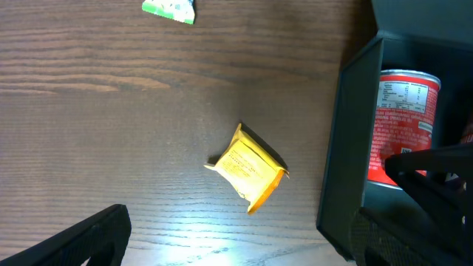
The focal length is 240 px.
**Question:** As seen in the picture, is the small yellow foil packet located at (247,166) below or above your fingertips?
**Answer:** Above

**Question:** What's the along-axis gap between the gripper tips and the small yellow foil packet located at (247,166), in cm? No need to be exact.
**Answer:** Approx. 13 cm

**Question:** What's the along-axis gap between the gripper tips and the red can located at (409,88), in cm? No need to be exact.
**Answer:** Approx. 13 cm

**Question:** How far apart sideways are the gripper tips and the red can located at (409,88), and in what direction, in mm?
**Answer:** 147 mm right

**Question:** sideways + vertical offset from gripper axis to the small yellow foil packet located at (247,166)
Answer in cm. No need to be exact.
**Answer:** 1 cm right; 6 cm down

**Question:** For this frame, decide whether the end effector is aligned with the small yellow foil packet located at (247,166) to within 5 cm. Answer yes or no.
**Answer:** No

